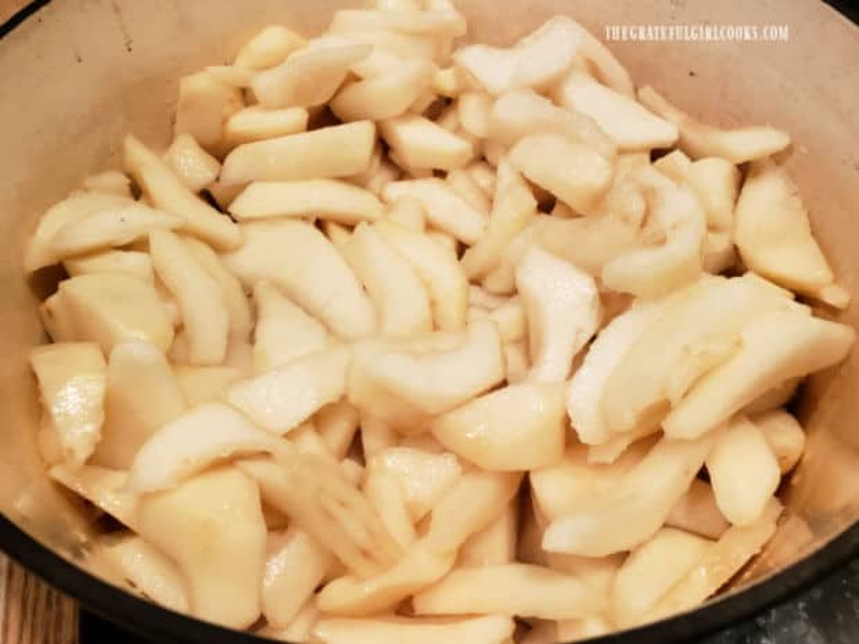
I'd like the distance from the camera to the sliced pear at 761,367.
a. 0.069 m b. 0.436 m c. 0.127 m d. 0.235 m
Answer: b
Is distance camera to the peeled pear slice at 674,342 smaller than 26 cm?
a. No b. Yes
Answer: a
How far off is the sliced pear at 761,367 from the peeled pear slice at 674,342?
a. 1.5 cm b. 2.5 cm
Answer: b
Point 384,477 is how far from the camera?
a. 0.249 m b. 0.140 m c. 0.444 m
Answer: c
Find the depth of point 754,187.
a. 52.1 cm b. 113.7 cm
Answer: a
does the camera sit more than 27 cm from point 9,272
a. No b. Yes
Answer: b
